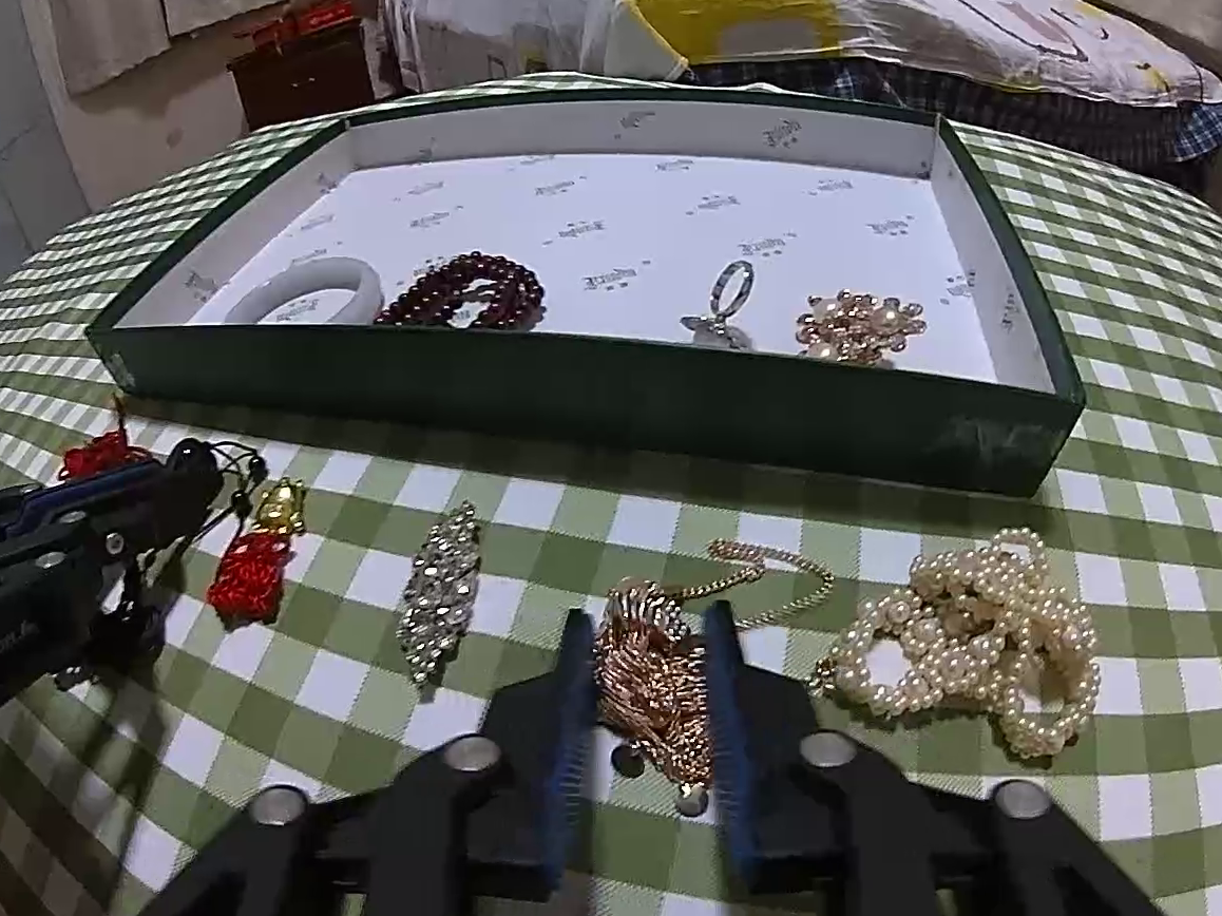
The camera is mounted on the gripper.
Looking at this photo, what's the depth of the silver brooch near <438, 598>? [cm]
13.1 cm
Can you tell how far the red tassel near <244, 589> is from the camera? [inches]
5.2 in
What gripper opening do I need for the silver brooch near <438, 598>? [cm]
1.5 cm
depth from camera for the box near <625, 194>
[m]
0.268 m
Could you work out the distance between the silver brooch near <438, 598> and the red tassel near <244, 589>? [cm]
5.3 cm
